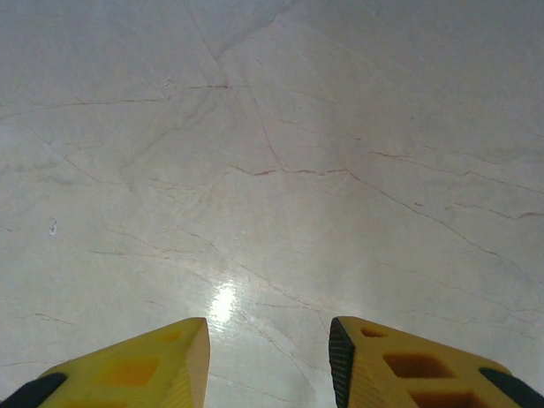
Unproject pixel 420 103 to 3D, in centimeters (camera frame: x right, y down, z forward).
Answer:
(7.6, -5.1, 17.9)

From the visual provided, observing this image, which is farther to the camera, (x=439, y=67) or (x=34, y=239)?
(x=34, y=239)

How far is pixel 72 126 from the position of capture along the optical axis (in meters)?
0.223

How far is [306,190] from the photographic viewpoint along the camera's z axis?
7.84 inches

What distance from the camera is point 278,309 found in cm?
21.6

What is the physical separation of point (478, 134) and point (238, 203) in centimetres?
13.3

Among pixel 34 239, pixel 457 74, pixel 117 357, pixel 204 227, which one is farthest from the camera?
pixel 34 239

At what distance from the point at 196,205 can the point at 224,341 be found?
0.093 m

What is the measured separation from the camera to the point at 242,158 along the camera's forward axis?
0.203 m

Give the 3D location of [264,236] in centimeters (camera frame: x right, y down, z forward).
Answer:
(-0.5, 1.9, 20.9)

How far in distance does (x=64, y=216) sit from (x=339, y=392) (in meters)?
0.225

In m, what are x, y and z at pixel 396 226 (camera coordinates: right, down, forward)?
(0.069, 0.012, 0.192)

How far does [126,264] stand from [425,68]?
0.215 metres

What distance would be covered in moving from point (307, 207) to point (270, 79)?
2.93 inches

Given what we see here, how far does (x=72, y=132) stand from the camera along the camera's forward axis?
0.733 feet

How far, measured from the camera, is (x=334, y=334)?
0.088 meters

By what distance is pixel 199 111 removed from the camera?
8.01 inches

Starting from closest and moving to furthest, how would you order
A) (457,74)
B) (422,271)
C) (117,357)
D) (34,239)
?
(117,357), (457,74), (422,271), (34,239)

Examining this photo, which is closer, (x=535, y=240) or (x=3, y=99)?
(x=535, y=240)

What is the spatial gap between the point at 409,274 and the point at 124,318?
0.191m

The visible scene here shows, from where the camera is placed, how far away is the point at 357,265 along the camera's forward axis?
201mm

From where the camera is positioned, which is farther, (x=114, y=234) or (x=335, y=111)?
(x=114, y=234)

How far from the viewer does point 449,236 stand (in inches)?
7.39
